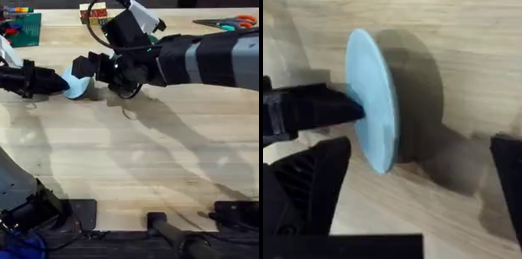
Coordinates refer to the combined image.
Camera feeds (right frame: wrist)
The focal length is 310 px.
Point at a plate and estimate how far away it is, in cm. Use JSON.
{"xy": [372, 100], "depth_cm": 24.7}
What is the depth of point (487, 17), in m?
0.21
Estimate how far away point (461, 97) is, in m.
0.23
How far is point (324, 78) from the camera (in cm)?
32.5
